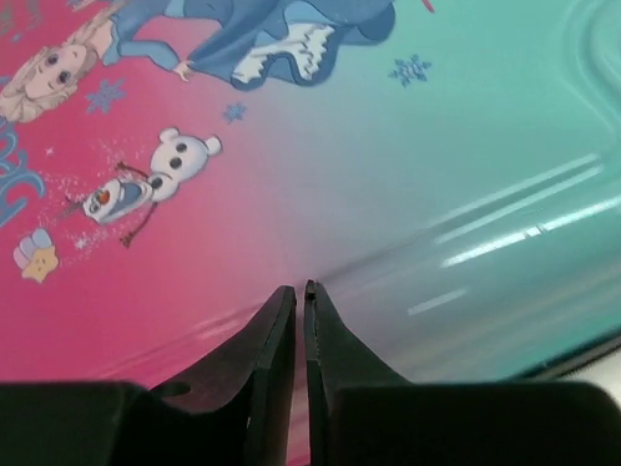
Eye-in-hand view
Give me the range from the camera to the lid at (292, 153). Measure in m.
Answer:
0.184 meters
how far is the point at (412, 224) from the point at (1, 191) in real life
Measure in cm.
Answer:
18.3 centimeters
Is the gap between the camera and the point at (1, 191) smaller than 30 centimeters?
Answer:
yes
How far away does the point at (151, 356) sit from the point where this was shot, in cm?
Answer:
16.6 centimeters
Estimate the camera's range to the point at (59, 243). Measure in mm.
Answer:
198 millimeters
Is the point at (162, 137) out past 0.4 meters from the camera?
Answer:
no
